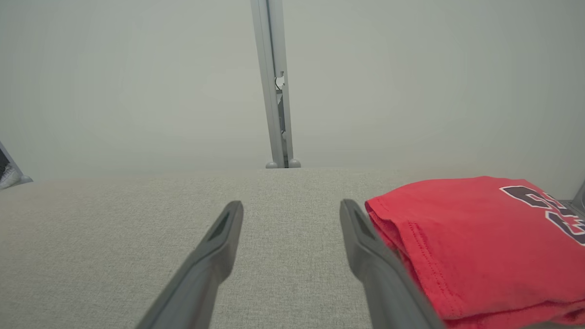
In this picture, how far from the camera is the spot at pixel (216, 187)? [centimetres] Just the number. 41.6
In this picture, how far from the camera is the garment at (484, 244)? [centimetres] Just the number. 19.5
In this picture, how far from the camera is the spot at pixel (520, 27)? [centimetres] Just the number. 57.6
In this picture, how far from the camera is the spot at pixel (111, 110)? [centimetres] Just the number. 74.6
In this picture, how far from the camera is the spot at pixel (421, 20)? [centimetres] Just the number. 59.7
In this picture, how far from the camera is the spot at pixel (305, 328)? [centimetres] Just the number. 19.5
